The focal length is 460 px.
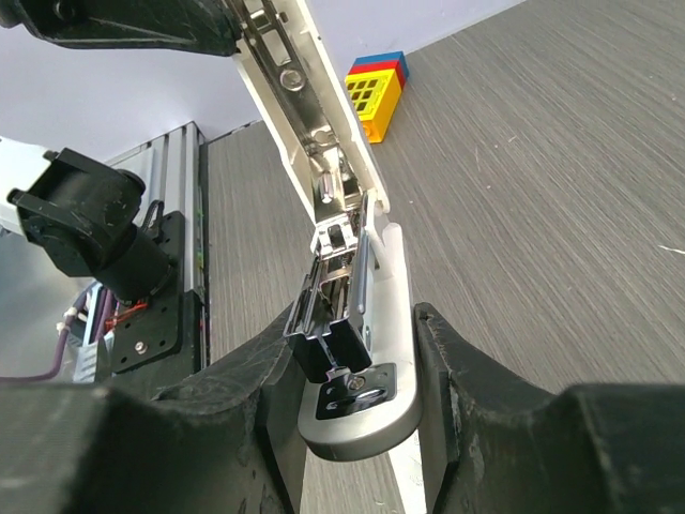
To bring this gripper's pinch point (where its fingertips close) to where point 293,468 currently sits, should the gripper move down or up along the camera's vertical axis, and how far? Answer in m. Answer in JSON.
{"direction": "down", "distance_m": 0.031}

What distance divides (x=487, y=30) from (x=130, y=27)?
0.54m

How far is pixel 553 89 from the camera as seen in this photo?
0.47 metres

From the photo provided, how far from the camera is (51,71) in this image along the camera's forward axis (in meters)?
0.63

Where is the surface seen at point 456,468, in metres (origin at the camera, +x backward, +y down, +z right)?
(-0.072, 0.033, 0.018)

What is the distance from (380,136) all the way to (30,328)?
0.45 metres

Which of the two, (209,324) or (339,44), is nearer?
(209,324)

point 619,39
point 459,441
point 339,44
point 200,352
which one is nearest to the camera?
point 459,441

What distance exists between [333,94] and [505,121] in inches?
14.31

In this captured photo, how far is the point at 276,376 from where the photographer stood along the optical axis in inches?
3.47

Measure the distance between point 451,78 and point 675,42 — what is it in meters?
0.23

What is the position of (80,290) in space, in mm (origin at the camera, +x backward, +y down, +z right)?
(-547, 39, -297)

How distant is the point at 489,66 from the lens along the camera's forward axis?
0.53 meters

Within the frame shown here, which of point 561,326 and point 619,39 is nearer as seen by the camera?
point 561,326

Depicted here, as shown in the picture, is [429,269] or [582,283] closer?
[582,283]

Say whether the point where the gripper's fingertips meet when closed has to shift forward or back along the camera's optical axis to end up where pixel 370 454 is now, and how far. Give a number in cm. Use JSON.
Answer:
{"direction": "back", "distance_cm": 5.2}

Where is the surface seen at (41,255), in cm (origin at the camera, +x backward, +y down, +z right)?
(-62.8, -0.2, -39.2)

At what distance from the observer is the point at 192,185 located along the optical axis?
60.0cm

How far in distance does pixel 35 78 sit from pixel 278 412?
71.9 centimetres

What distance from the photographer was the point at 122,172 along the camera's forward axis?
0.42 m

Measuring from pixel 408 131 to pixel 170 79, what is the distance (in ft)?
1.21

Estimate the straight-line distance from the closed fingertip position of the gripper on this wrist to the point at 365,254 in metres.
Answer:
0.02

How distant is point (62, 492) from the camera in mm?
34

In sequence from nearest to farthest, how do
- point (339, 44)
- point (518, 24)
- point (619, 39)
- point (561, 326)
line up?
point (561, 326) < point (619, 39) < point (518, 24) < point (339, 44)

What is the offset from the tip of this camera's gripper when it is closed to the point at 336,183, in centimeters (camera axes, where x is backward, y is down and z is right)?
(-1.1, -4.2, -0.9)

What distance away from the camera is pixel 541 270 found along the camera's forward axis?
34.4cm

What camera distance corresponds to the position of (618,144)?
391 mm
